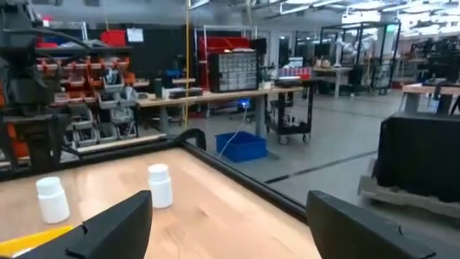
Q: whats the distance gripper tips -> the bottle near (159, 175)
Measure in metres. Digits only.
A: 0.367
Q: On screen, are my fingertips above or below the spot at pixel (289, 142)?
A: below
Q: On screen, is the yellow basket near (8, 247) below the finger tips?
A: yes
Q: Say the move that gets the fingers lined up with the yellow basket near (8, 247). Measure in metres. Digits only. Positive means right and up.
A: [-0.246, -0.168]
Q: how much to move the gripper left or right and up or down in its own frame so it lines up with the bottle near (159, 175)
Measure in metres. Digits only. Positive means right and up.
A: [-0.082, -0.141]
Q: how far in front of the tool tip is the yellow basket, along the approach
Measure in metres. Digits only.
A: 0.175
